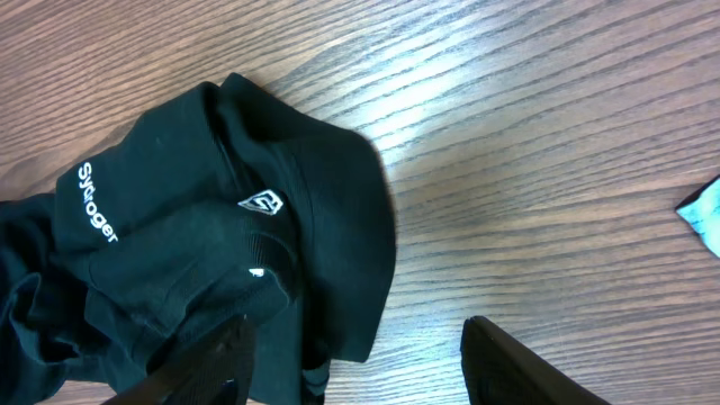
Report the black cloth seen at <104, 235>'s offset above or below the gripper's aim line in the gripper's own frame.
down: 4.9 cm
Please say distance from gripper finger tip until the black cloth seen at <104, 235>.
approximately 22.0 cm
